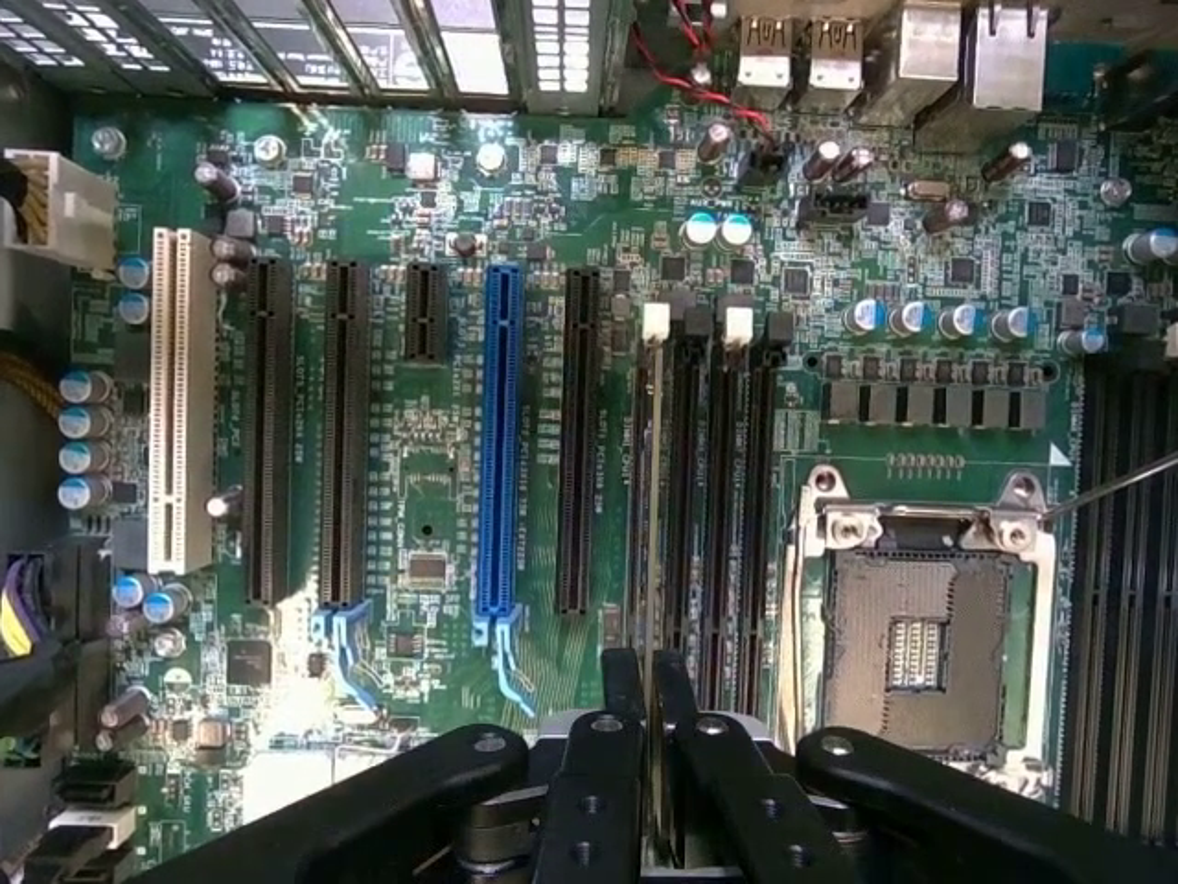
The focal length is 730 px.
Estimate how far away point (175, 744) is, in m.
0.20
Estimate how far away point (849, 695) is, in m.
0.20
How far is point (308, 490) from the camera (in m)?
0.19
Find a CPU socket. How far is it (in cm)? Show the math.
Position in the image: (917, 645)
Endpoints: (780, 624), (1052, 632)
Size in pixels = sqrt((1052 - 780)^2 + (632 - 624)^2) = 272 px
True size ≈ 7.8 cm
Distance from the camera = focal length * true size / size in pixels = 730 * 7.8 / 272 = 20.9 cm
